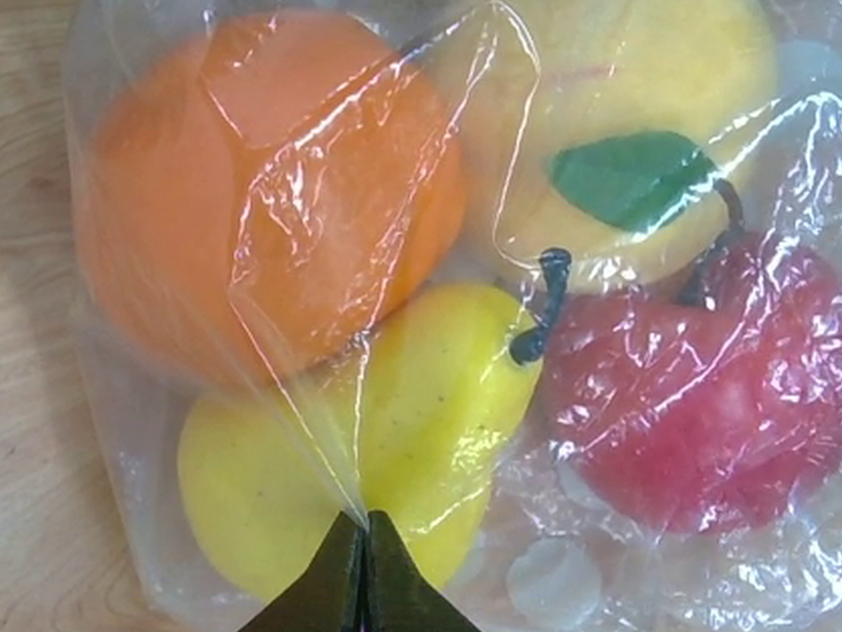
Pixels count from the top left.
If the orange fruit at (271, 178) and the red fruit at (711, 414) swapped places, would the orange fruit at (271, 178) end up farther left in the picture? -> no
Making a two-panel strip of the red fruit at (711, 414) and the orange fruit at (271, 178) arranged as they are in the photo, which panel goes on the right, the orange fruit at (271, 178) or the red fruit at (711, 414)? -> the red fruit
